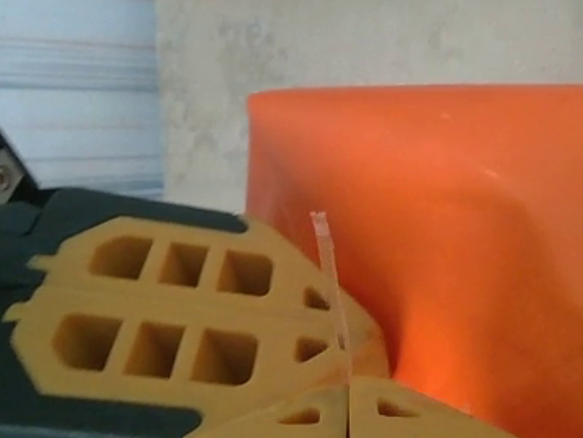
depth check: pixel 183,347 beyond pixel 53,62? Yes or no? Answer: No
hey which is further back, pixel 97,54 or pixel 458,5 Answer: Pixel 97,54
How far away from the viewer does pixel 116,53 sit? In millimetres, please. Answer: 677 mm
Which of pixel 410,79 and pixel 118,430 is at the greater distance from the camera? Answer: Pixel 410,79
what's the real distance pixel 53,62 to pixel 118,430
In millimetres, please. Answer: 615 mm
